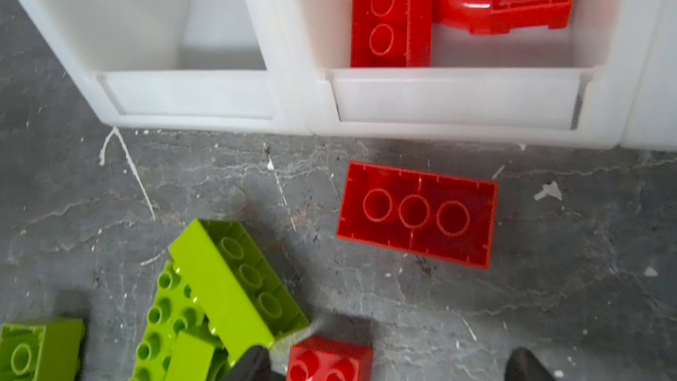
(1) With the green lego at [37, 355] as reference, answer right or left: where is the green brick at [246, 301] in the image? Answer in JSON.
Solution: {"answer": "right"}
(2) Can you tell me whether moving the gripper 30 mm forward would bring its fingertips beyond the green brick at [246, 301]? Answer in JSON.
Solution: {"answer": false}
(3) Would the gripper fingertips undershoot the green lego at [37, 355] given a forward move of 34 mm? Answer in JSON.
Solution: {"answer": true}
